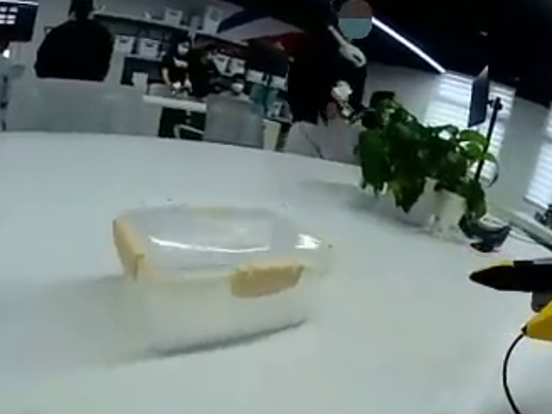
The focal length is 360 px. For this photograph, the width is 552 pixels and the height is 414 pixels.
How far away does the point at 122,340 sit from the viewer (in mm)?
230

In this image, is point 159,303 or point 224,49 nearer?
point 159,303

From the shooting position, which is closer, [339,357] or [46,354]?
[46,354]

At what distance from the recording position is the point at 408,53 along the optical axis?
17.459 feet

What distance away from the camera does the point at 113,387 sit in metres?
0.187

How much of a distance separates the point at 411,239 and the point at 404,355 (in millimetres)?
438

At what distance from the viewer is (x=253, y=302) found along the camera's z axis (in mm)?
259

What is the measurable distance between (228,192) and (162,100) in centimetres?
262.8

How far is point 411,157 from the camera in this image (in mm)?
771

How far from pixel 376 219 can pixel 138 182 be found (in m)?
0.498

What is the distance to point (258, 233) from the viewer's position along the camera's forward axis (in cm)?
35.0

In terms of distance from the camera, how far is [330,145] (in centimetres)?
154.9

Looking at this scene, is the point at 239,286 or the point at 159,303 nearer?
the point at 159,303

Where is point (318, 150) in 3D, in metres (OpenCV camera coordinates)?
(0.190, -0.251, 1.565)

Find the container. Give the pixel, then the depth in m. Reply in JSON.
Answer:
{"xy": [214, 288], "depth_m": 0.231}

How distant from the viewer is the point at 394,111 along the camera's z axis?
33.71 inches

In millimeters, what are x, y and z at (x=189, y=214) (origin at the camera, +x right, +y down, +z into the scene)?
(-77, 6, 313)

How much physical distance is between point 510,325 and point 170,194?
586 millimetres
